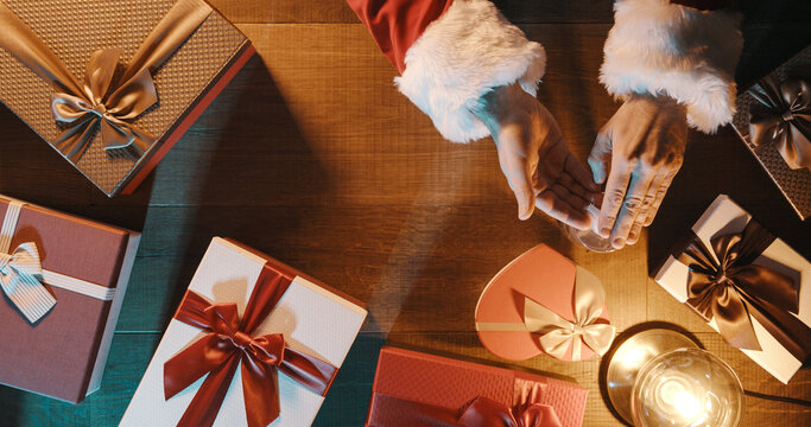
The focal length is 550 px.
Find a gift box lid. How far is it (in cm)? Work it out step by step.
Position in the image: (540, 290)
Opposite edges: (479, 337), (587, 271)
Apparent size = √((587 - 479)² + (337 - 271)²) = 127 px
Actual size ≈ 15.5 cm
Depth = focal length · actual size / apparent size = 550 · 15.5 / 127 = 67.1 cm
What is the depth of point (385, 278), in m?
0.71
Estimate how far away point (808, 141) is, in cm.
63.5
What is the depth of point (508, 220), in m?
0.71
